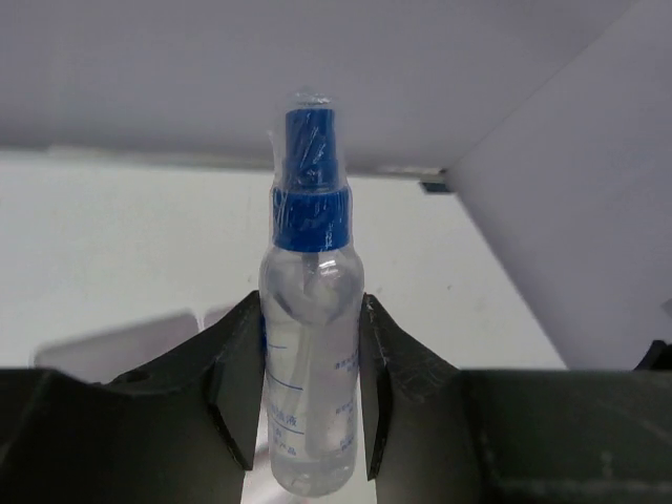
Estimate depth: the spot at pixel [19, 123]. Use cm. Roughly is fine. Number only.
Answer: 42
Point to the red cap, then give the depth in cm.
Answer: not in the image
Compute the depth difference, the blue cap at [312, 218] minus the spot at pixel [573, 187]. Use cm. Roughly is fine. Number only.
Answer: -69
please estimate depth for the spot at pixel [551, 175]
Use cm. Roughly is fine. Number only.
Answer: 83
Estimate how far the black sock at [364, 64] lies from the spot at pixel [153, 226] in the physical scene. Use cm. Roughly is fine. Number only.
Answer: not in frame
